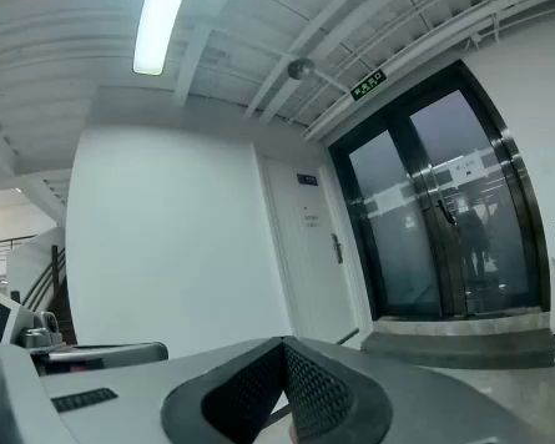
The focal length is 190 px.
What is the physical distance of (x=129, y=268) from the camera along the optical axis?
0.900 metres

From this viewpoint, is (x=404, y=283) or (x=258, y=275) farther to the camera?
(x=404, y=283)

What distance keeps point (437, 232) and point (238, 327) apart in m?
1.940

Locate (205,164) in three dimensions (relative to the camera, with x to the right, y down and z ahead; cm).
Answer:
(-54.6, -44.7, 137.7)

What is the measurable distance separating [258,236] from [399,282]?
1.639 meters

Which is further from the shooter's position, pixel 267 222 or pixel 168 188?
pixel 267 222

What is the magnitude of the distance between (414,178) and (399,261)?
0.890 metres

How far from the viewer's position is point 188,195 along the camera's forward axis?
48.61 inches

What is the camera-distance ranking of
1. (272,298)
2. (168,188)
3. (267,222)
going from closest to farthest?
(168,188), (272,298), (267,222)

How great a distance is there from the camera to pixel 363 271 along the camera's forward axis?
6.785 feet

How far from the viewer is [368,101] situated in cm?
192.7

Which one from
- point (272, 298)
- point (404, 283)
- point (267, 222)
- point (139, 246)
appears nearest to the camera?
point (139, 246)

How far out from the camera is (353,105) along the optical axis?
5.803 feet

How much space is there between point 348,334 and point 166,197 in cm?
208.5

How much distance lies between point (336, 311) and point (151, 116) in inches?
93.34

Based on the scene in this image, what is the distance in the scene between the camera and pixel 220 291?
3.768ft

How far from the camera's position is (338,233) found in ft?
6.710

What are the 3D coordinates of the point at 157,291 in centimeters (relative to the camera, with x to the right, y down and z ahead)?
(-70.3, 38.8, 94.8)

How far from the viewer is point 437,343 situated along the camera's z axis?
46.92 inches

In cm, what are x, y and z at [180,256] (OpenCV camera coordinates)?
(-60.4, 20.2, 108.3)

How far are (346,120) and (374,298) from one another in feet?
7.339

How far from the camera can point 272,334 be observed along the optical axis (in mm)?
1238

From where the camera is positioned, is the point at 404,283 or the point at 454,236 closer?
the point at 454,236
